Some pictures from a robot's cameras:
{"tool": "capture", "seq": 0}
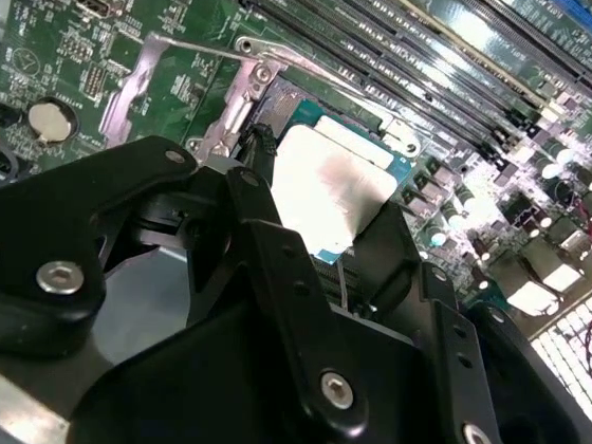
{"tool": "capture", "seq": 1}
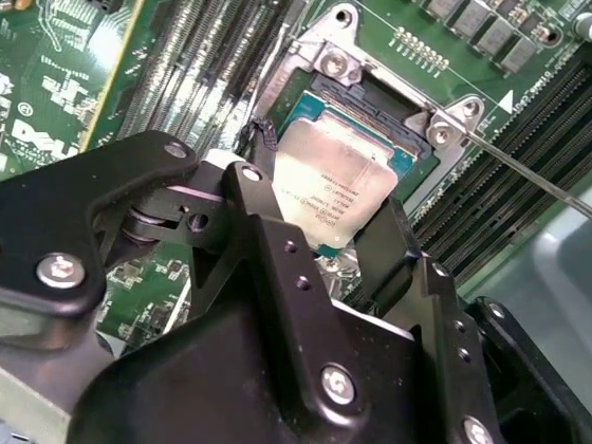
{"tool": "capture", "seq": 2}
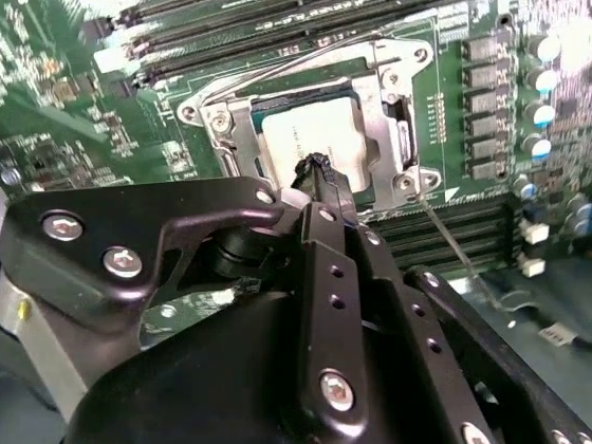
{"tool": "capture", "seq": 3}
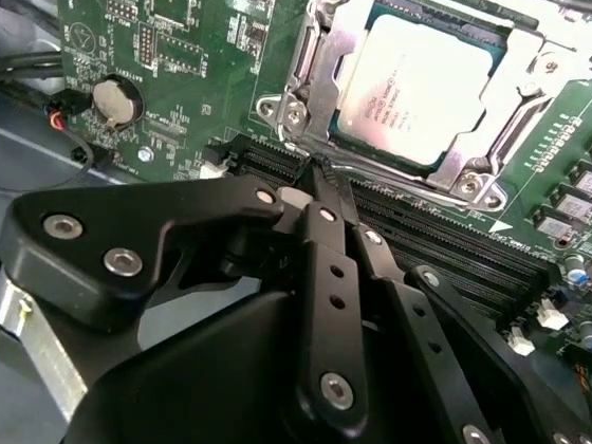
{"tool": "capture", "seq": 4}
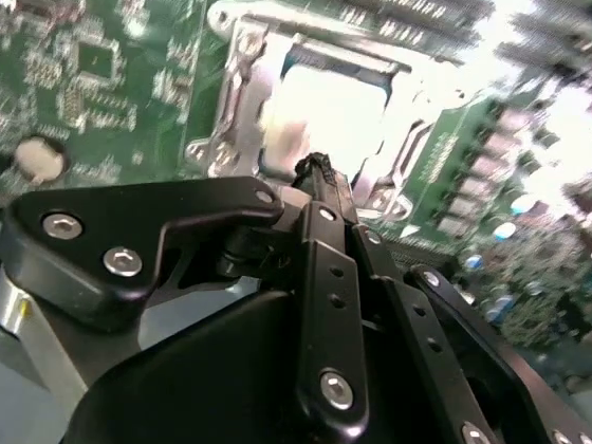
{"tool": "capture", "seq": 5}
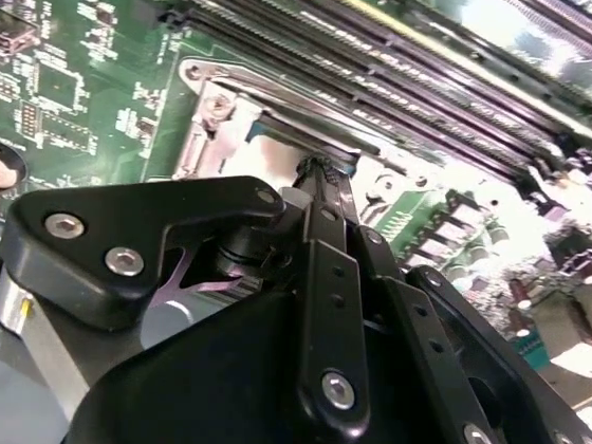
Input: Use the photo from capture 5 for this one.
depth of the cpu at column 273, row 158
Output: Along the camera's viewing axis, the cpu at column 273, row 158 is 6.2 inches out.
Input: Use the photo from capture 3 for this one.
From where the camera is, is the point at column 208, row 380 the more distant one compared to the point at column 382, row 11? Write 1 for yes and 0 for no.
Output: 0
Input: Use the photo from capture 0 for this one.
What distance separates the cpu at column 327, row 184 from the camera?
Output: In camera coordinates, the cpu at column 327, row 184 has a depth of 5.9 inches.
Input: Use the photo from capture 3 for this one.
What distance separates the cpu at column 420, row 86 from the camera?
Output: The distance between the lens and the cpu at column 420, row 86 is 5.4 inches.
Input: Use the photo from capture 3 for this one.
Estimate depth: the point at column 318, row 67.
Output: The point at column 318, row 67 appears at a camera distance of 5.7 inches.
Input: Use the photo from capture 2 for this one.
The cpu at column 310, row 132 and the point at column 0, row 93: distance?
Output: The cpu at column 310, row 132 and the point at column 0, row 93 sit about 5.0 inches from each other.
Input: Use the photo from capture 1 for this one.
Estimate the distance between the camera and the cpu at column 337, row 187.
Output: Measured from the camera, the cpu at column 337, row 187 is 5.9 inches away.
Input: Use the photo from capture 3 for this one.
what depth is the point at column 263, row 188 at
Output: Looking through the camera, the point at column 263, row 188 is about 4.7 inches away.
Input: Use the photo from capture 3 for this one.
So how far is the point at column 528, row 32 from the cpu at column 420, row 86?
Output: The distance separating the point at column 528, row 32 and the cpu at column 420, row 86 is roughly 1.3 inches.
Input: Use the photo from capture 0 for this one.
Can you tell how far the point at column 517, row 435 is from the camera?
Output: Seen from the camera, the point at column 517, row 435 lies at a depth of 3.7 inches.
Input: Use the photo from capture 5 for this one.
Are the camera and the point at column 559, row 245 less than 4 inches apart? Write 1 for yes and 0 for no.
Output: 0
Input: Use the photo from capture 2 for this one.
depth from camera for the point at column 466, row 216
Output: Relative to the camera, the point at column 466, row 216 sits at a depth of 7.9 inches.
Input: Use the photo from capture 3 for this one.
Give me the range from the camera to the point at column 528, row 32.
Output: By my estimate, the point at column 528, row 32 is 4.8 inches from the camera.
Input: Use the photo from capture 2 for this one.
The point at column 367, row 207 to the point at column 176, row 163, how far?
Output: The point at column 367, row 207 and the point at column 176, row 163 sit about 3.5 inches from each other.
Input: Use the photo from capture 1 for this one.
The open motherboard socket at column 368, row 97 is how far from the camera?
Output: The depth of the open motherboard socket at column 368, row 97 is 5.8 inches.
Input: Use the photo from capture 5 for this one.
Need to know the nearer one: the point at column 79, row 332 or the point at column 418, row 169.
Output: Of the point at column 79, row 332 and the point at column 418, row 169, the one in front from the camera's view is the point at column 79, row 332.
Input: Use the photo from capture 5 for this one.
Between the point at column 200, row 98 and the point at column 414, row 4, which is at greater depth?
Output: Of the point at column 200, row 98 and the point at column 414, row 4, the more remote from the camera is the point at column 200, row 98.
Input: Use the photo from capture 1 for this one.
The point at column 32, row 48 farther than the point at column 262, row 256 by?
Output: The depth of the point at column 32, row 48 exceeds that of the point at column 262, row 256 by 2.3 inches.
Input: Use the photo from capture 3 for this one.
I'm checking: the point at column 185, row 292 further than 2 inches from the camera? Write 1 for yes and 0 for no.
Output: 1
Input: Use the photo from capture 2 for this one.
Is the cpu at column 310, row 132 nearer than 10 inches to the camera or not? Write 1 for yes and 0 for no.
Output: 1
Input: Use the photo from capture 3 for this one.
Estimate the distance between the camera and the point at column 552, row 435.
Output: Measured from the camera, the point at column 552, row 435 is 3.2 inches away.
